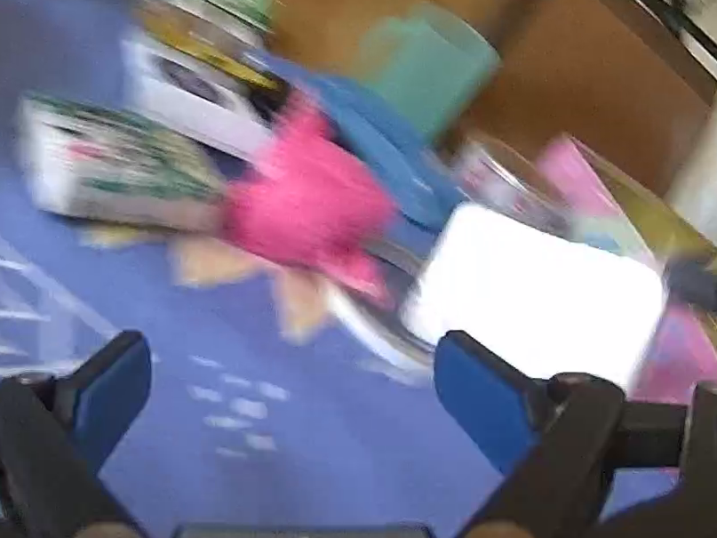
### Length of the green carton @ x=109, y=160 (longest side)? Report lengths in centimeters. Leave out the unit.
8.1

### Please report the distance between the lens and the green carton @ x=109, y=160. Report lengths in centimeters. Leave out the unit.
22.3

